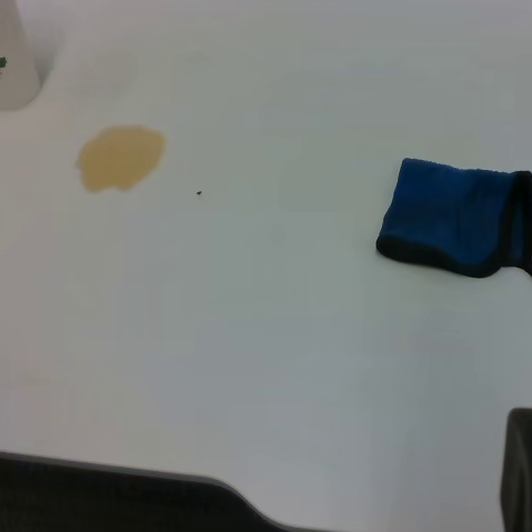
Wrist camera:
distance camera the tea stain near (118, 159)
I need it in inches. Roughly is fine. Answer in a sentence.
The range from the camera to the tea stain near (118, 159) is 24 inches.

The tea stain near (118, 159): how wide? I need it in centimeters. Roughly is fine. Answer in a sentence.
The physical width of the tea stain near (118, 159) comes out to 7 centimeters.

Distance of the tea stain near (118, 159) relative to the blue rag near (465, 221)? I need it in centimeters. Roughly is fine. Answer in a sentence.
The segment joining the blue rag near (465, 221) and the tea stain near (118, 159) has a length of 32 centimeters.

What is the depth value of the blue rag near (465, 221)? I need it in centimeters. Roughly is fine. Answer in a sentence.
In this image, the depth of the blue rag near (465, 221) is roughly 57 centimeters.

